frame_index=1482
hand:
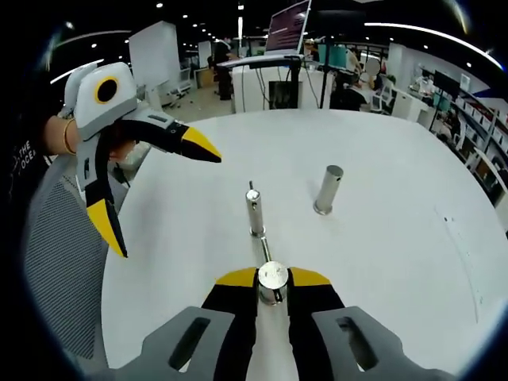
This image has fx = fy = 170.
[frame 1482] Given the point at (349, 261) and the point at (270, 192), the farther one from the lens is the point at (270, 192).
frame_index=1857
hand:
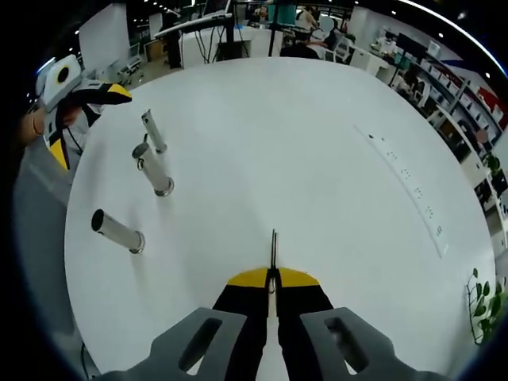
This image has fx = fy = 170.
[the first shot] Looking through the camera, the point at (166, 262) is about 6 in away.
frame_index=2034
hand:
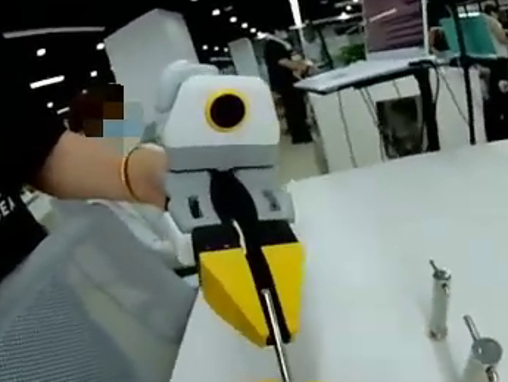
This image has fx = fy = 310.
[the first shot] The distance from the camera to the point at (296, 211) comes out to 8 in.
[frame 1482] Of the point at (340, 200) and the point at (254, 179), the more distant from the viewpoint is the point at (254, 179).
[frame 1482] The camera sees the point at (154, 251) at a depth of 7 in.
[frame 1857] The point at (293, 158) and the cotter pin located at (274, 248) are 5 in apart.
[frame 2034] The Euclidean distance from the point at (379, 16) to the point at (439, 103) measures 55 in.
